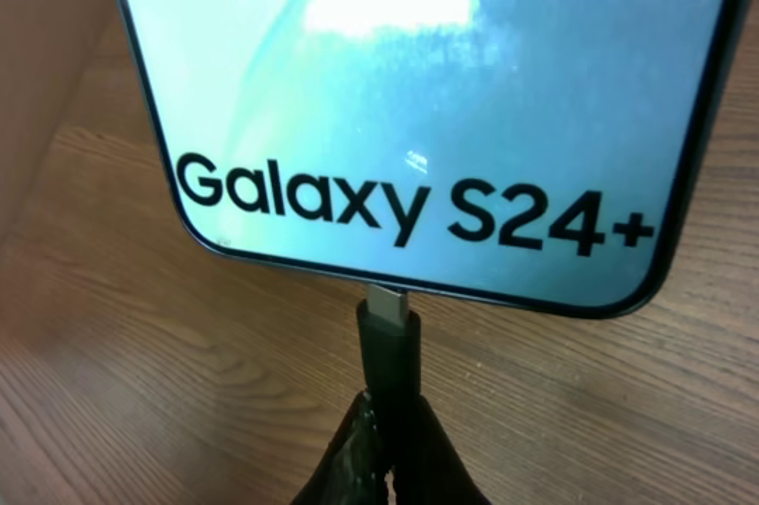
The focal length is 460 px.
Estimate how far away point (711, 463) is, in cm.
25.0
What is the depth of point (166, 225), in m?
0.501
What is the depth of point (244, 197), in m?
0.070
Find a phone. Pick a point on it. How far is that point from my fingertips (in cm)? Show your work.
Where the fingertips would meet: pixel (401, 417), depth ≈ 9.5 cm
Phone: pixel (437, 145), depth ≈ 5.8 cm
Ahead = object depth − fingertip depth = 5.8 − 9.5 = -3.7 cm
Right of the fingertips ≈ 0.5 cm
Down from the fingertips ≈ -4.8 cm
Straight-line distance = √(ahead² + right² + down²) = √((-3.7)² + 0.5² + (-4.8)²) = 6.1 cm
